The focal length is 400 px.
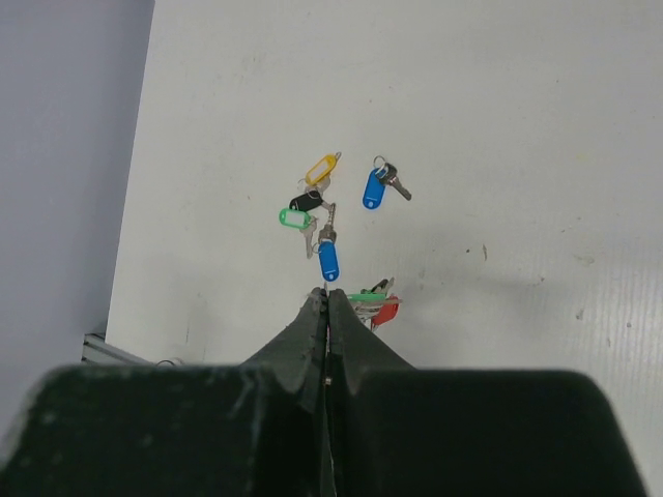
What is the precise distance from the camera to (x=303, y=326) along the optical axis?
106 millimetres

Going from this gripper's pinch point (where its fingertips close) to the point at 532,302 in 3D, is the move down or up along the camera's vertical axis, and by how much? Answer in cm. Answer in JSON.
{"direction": "down", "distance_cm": 3.0}

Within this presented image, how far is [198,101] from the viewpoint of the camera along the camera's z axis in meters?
0.630

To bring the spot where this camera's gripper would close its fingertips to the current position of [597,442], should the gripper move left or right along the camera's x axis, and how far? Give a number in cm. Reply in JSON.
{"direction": "right", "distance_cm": 2.2}

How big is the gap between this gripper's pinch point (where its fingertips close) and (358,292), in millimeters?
316

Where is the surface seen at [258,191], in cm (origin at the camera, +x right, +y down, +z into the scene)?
(-10.2, -8.3, 55.3)

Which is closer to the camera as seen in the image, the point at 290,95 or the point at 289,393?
the point at 289,393

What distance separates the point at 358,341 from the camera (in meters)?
0.096

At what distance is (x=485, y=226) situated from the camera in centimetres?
40.0

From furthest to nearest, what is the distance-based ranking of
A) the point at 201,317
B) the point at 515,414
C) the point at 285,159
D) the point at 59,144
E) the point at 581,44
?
the point at 59,144, the point at 201,317, the point at 285,159, the point at 581,44, the point at 515,414

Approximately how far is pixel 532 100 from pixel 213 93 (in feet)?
1.474

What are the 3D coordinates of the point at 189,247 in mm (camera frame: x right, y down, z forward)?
(-220, -5, 614)

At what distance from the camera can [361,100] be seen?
1.584 ft

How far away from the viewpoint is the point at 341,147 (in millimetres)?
492

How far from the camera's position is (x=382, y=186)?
0.457 m

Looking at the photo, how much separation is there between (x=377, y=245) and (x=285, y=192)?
0.498ft

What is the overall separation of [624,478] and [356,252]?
0.440m

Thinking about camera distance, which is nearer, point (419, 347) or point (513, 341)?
point (513, 341)

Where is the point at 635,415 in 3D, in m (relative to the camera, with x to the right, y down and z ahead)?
(0.249, 0.135, 0.328)

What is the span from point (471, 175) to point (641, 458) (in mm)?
282

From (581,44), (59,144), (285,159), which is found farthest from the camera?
(59,144)

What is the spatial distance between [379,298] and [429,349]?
7.4 centimetres

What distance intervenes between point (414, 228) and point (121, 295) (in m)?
0.530

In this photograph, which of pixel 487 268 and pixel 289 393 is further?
pixel 487 268

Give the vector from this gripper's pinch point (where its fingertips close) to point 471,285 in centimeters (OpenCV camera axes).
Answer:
(14.0, 1.6, 25.3)

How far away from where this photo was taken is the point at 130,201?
27.60 inches

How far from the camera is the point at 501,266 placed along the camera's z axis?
38.9cm
